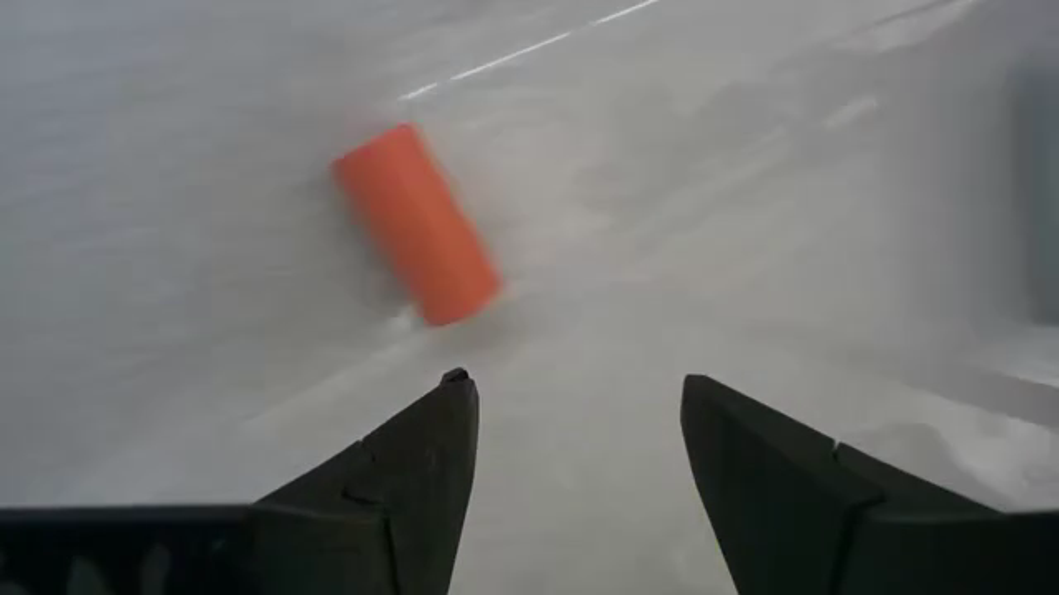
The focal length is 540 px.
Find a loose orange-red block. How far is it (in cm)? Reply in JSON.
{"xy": [419, 223], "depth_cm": 16.6}
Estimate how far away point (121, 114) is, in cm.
15.8
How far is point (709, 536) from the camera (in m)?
0.266
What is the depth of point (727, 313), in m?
0.251
